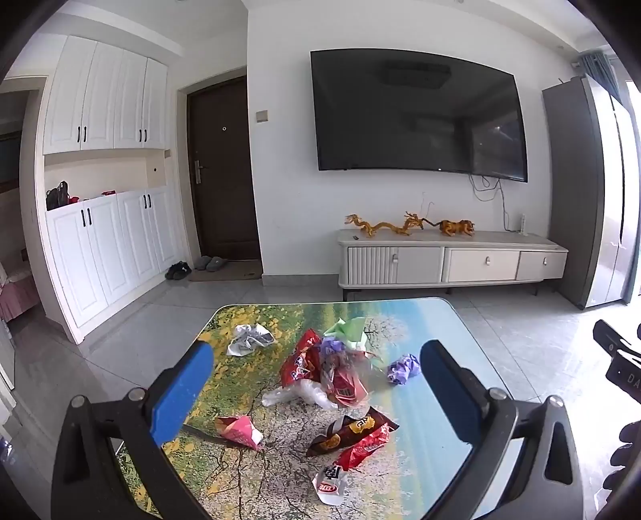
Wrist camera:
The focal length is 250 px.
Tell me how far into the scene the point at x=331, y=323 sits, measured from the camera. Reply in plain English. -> I'd say 0.51 m.
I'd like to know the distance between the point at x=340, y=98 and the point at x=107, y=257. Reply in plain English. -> I get 2.03 m.
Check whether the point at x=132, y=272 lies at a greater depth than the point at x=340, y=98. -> Yes
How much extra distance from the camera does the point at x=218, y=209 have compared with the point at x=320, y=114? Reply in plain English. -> Approximately 1.04 m.
